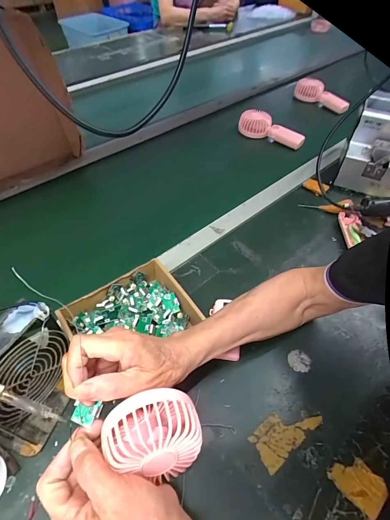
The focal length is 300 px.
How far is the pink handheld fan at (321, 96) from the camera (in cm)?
94.4
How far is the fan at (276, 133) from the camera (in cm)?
80.8
